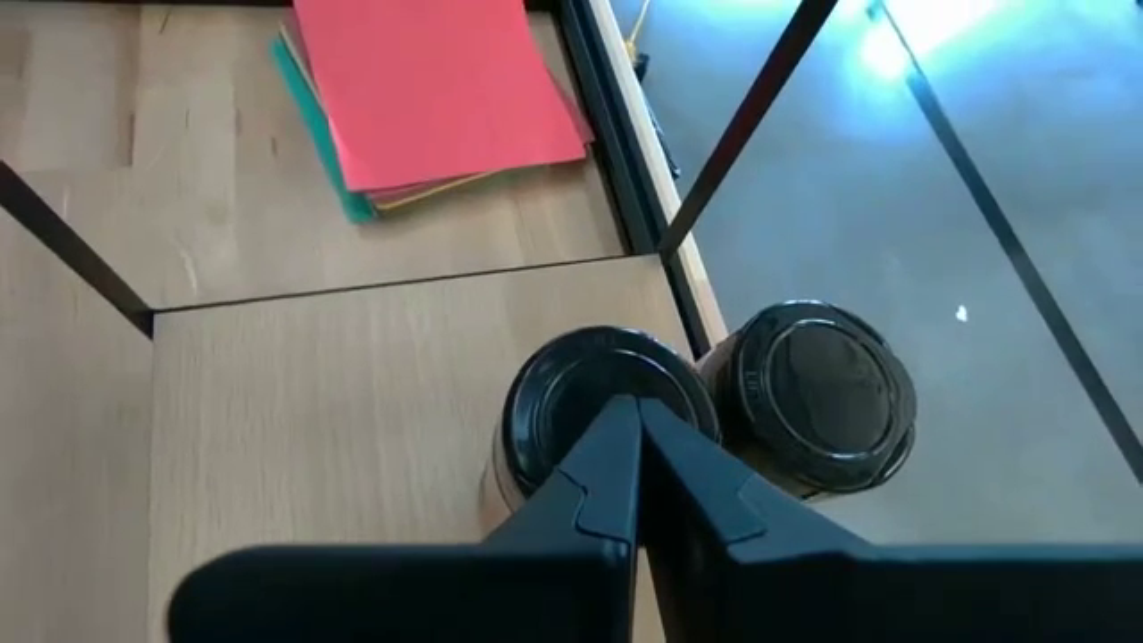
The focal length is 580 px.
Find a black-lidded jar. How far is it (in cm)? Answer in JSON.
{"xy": [808, 377], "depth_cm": 12.1}
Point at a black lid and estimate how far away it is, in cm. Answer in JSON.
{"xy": [600, 363], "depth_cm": 11.7}
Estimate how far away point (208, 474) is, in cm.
18.4
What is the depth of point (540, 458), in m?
0.108
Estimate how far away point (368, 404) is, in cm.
20.4
